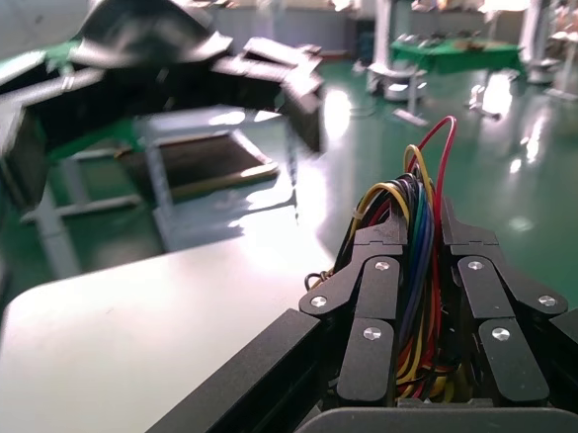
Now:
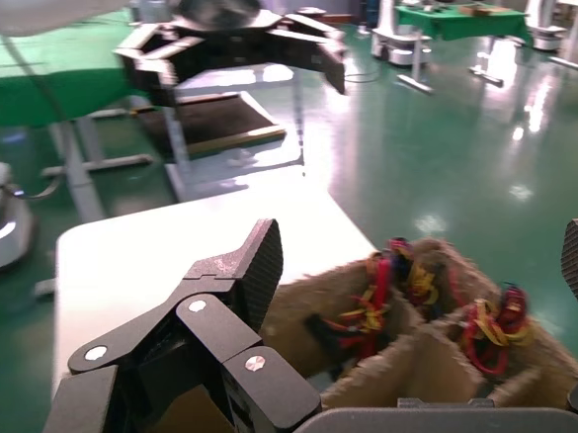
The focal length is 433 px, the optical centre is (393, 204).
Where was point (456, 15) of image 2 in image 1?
[451, 50]
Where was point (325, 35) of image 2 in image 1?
[295, 70]
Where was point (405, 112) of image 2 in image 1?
[401, 147]
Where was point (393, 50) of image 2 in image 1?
[388, 86]
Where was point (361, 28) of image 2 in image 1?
[356, 64]
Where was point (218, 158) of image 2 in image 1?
[206, 201]
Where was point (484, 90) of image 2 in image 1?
[481, 124]
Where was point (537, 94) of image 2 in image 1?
[534, 126]
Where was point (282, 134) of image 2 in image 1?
[274, 174]
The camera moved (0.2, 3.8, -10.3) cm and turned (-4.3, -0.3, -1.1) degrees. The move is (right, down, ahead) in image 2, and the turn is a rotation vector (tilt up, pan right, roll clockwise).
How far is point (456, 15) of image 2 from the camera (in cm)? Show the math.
Same point in image 1: (451, 50)
Lens distortion: small
Corrected for the turn = (451, 50) rotated by (4.3, 0.3, 1.1) degrees = (458, 13)
Shift in x = 458 - 456 = 2 px, too small to triangulate
Depth by eye ≈ 346.8 cm
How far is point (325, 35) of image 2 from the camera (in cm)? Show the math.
Same point in image 1: (295, 70)
Lens distortion: small
Corrected for the turn = (295, 70) rotated by (4.3, 0.3, 1.1) degrees = (298, 32)
Shift in x = 298 - 325 = -27 px
Pixels from centre = 298 - 393 = -95 px
Depth = (focal length * move right - pixels from centre * move ahead) / shift = (433 * 0.2 - (-95) * (-10.3)) / (-27) = (86.6 - 978.5) / (-27) = -891.9 / (-27) = 33.0 cm
